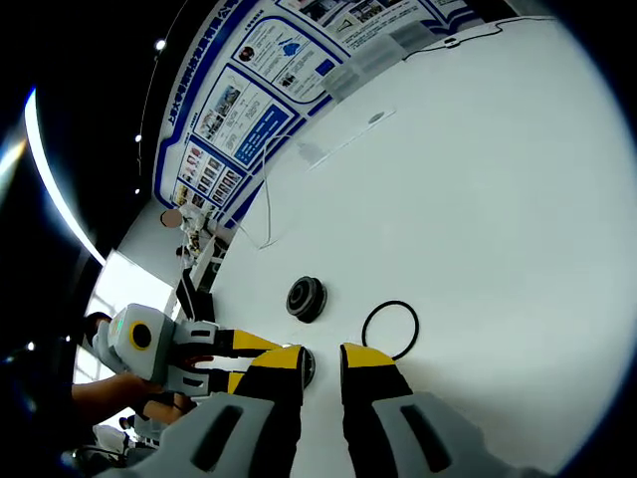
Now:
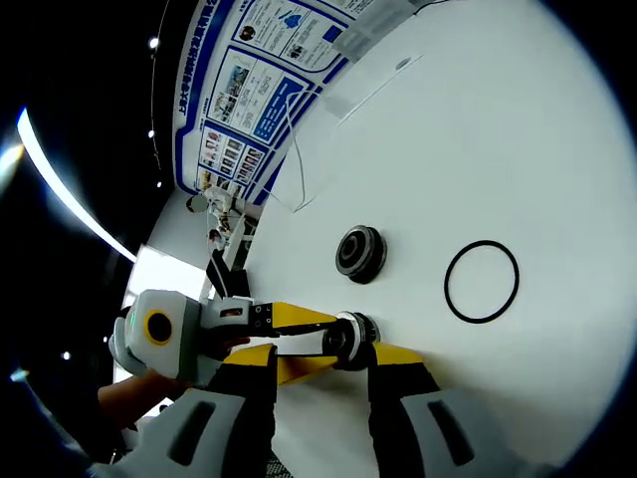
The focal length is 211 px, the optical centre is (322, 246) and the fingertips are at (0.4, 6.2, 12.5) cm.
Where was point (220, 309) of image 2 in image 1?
[191, 329]
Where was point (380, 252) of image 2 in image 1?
[320, 299]
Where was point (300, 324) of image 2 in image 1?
[254, 348]
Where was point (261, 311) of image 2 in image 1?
[224, 335]
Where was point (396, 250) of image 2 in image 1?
[333, 299]
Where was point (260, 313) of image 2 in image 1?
[224, 336]
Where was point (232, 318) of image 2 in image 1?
[200, 337]
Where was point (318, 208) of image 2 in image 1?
[279, 250]
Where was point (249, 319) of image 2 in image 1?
[214, 340]
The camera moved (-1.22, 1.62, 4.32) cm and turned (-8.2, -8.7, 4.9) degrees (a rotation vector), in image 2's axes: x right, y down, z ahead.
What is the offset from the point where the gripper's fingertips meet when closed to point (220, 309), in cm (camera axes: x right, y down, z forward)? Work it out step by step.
In image 1: (191, 329)
Lens distortion: too large to triangulate
Estimated depth ≈ 16.0 cm
Right of the camera ≈ -8.7 cm
Down from the camera ≈ 5.4 cm
From the fingertips = (right, down, depth) − fingertips = (-8.7, 5.4, 16.0) − (0.4, 6.2, 12.5) = (-9.1, -0.8, 3.5) cm
Between the fingers? no
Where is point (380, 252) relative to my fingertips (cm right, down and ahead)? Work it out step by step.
In image 1: (320, 299)
Lens distortion: small
Without the rotation = (320, 299) rotated by (8.2, 8.7, -4.9) degrees = (355, 267)
Shift in x = 355 − 380 = -25 px
Pixels from centre = 355 − 322 = 33 px
Depth = (focal length × move right − pixels from centre × move ahead) / shift = (211 × (-1.22) − 33 × 4.32) / (-25) = (-257.42 − 142.56) / (-25) = -399.98 / (-25) = 16.0 cm
Right of the camera = (x − centre x) × depth / focal length = (380 − 322) × 16.0 / 211 = 4.4 cm
Down from the camera = (y − centre y) × depth / focal length = (252 − 246) × 16.0 / 211 = 0.5 cm
From the fingertips = (right, down, depth) − fingertips = (4.4, 0.5, 16.0) − (0.4, 6.2, 12.5) = (4.0, -5.7, 3.5) cm
Between the fingers? no
